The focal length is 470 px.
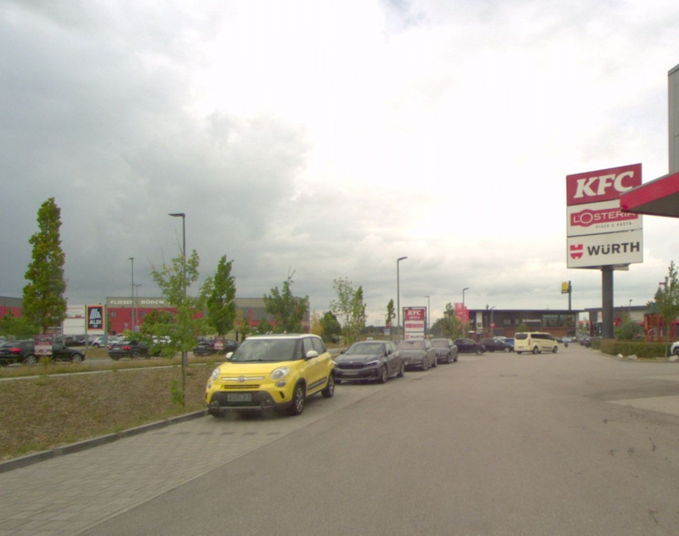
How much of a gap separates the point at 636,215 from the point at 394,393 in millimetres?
7834

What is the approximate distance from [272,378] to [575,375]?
12956 millimetres

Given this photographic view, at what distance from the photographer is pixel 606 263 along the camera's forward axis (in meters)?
46.0

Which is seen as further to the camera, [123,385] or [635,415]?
[123,385]

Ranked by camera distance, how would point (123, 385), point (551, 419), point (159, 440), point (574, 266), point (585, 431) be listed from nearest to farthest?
point (585, 431) → point (551, 419) → point (159, 440) → point (123, 385) → point (574, 266)

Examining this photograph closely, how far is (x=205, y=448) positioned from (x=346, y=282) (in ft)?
73.9

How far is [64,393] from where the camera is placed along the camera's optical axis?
17415 mm

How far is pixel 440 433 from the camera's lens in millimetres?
7466

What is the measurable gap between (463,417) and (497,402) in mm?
2163

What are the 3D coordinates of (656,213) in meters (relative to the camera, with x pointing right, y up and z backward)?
(6.43, 1.19, -8.59)

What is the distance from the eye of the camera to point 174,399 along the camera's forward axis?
16.8 m

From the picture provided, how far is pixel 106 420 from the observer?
658 inches

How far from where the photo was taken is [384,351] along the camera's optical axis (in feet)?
54.7

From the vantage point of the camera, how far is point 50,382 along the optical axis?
708 inches

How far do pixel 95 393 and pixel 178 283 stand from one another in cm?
491

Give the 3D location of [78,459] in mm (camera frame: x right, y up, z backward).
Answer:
(-3570, -2815, -7686)

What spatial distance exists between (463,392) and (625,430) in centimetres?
623

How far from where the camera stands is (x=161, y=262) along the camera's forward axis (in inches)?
674

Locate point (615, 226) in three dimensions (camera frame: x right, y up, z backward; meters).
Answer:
(29.36, 4.85, -45.88)

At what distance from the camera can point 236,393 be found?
30.9ft

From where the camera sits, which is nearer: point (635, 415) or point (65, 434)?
point (635, 415)

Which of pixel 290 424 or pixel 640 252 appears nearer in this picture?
pixel 290 424

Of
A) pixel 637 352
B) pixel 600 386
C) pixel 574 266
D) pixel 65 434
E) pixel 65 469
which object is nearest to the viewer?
pixel 65 469
